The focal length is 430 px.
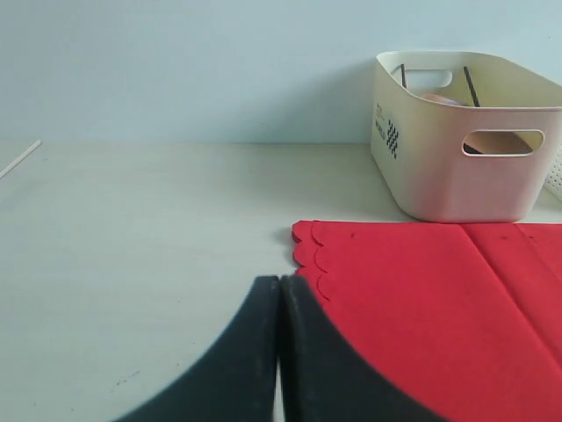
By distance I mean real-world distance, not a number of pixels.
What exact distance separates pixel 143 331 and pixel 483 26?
574mm

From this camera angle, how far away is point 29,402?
305mm

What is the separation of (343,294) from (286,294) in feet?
0.989

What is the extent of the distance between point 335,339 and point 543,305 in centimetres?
37.4

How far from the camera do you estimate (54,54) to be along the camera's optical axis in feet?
2.030

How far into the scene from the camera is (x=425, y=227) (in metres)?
0.480

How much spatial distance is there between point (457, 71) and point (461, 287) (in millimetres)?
362

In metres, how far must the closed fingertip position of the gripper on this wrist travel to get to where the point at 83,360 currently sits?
0.282

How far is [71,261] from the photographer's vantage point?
438 mm

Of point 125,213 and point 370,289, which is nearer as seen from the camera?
point 370,289

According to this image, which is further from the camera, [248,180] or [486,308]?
[248,180]

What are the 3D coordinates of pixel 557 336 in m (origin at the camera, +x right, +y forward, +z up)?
(0.223, 0.350, -0.116)

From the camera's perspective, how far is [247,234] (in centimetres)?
47.8

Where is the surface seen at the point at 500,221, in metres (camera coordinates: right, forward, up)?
(0.249, 0.490, -0.034)

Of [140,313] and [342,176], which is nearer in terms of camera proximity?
[140,313]

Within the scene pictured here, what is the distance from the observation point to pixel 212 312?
0.378 metres

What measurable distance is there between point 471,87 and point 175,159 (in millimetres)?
437

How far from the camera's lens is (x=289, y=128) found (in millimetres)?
680

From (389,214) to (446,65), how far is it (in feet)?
0.859

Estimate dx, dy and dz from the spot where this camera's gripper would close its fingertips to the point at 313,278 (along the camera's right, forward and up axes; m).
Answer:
(0.030, 0.290, -0.050)

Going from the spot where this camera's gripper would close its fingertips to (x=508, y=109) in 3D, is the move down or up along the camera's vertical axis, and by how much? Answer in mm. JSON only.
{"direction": "up", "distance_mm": 109}

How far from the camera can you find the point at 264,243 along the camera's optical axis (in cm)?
46.4

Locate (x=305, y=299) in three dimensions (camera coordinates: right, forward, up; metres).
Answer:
(0.006, 0.101, -0.025)

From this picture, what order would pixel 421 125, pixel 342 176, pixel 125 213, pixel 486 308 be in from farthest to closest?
pixel 342 176 > pixel 125 213 > pixel 421 125 > pixel 486 308

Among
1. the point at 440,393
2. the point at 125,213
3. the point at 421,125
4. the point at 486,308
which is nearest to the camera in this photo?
the point at 440,393

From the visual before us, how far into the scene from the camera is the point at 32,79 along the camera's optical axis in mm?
638

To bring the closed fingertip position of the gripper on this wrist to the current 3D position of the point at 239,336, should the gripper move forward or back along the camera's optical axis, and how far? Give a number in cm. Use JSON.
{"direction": "back", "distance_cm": 3.6}
